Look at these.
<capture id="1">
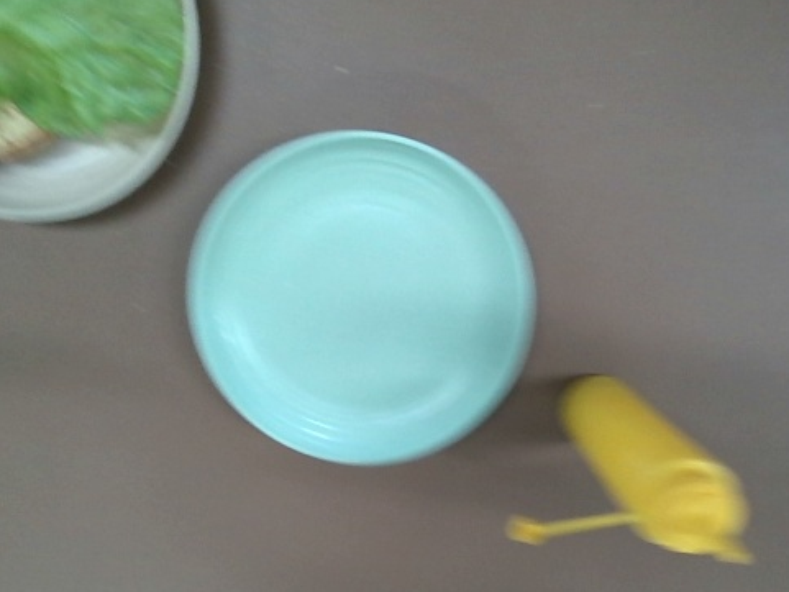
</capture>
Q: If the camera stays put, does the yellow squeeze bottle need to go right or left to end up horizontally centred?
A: Left.
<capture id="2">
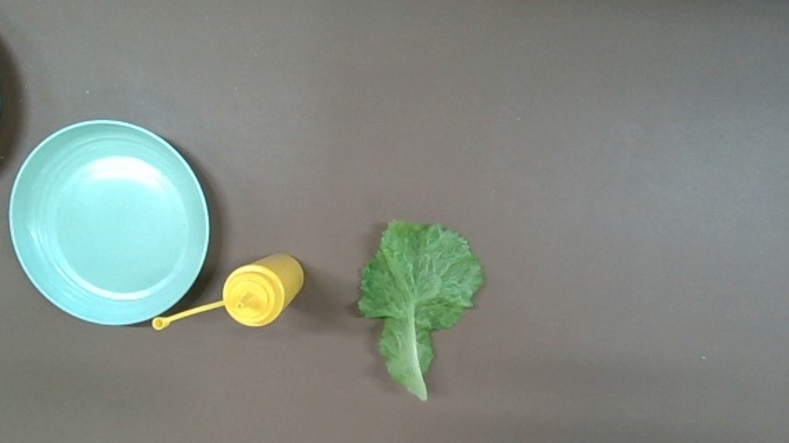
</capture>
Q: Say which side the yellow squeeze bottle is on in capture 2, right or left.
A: Left.
